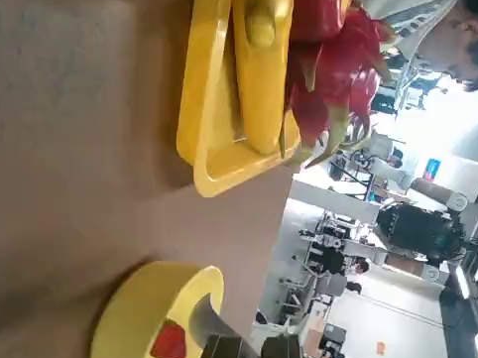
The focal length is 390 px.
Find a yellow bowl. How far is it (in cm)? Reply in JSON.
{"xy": [164, 291], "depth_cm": 24.4}
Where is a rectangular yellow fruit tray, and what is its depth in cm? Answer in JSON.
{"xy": [223, 142], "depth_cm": 33.6}
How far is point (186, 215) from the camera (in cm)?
32.4
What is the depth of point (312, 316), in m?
2.728
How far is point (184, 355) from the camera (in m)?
0.319
